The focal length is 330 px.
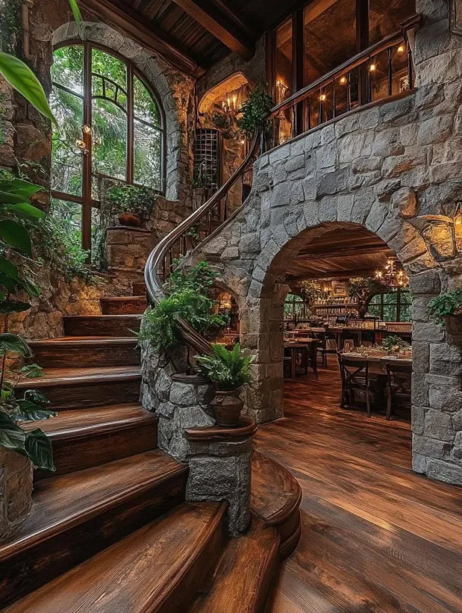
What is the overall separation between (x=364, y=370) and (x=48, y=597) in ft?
16.6

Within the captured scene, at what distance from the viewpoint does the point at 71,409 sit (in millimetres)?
2072

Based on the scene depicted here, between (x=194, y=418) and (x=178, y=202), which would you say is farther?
(x=178, y=202)

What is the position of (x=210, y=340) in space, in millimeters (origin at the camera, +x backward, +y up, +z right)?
(-2145, -222, -135)

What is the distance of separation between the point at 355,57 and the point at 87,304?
410cm

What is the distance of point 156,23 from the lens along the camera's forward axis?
5.61m

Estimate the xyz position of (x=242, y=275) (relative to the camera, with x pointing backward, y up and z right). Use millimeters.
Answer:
(-4352, 403, 157)

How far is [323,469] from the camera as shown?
2918mm

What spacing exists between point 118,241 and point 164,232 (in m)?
1.25

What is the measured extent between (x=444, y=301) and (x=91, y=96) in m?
6.05

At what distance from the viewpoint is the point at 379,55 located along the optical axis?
19.1 ft

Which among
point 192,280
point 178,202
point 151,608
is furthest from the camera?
point 178,202

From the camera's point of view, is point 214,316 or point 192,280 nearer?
point 214,316

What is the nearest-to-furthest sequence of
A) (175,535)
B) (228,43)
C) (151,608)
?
1. (151,608)
2. (175,535)
3. (228,43)

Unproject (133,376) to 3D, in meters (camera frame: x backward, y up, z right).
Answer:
(-2.29, -0.48, -0.67)

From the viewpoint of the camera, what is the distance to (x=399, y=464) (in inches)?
120

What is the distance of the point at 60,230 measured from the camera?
4.28 m

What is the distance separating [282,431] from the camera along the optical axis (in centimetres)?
386

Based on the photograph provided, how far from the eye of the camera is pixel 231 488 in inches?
66.9

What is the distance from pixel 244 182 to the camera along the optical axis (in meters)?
7.08

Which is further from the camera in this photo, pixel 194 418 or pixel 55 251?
pixel 55 251

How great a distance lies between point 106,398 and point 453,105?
3553 millimetres

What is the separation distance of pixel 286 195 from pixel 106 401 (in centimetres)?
296
